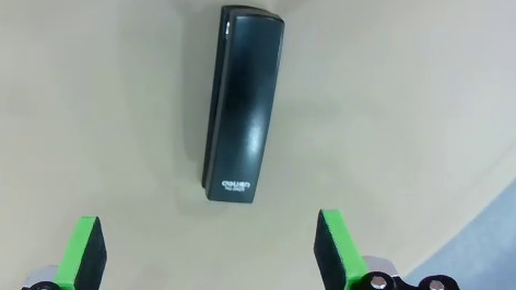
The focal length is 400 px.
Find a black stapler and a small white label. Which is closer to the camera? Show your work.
Black stapler: pixel (250, 33), depth ≈ 20.1 cm
Small white label: pixel (238, 186), depth ≈ 22.9 cm
Comparison: 20.1 < 22.9
Closer: black stapler
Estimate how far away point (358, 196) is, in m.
0.27
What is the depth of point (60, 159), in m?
0.26
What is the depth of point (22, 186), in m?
0.26
